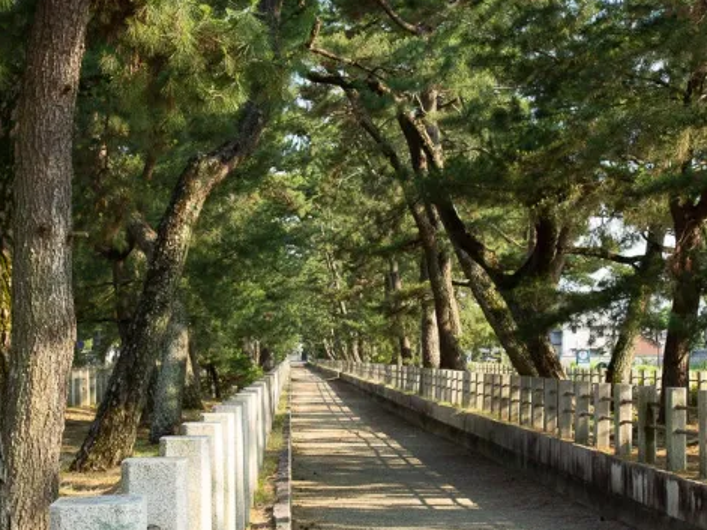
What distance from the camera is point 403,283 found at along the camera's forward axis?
53728mm

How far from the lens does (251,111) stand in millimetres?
16153

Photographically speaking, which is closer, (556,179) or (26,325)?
(26,325)

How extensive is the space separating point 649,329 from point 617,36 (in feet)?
21.1

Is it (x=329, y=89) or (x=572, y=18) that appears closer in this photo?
(x=572, y=18)

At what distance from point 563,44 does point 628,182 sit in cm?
204

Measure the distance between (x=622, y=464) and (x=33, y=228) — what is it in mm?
6787

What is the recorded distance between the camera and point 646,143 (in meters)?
14.7

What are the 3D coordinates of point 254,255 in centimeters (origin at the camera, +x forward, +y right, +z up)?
(2643, -207, 19)

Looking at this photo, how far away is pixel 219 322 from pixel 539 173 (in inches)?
579

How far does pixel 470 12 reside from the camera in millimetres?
19281

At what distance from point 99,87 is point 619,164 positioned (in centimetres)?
688

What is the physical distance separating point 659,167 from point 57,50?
351 inches

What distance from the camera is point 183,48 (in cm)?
1059

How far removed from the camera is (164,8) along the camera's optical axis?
1017 centimetres

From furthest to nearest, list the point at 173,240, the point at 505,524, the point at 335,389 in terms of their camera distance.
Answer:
the point at 335,389
the point at 173,240
the point at 505,524

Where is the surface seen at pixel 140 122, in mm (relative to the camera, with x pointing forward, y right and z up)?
(12380, -2087, 1397)

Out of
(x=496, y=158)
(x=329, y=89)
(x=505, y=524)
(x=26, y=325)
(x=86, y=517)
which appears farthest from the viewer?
(x=329, y=89)

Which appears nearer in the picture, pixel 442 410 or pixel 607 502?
pixel 607 502

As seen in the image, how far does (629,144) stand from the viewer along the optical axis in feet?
49.4

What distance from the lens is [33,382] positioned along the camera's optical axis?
385 inches

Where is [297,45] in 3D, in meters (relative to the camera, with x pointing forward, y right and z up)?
(13.26, -0.58, 2.31)

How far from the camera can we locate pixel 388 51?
23.5 meters
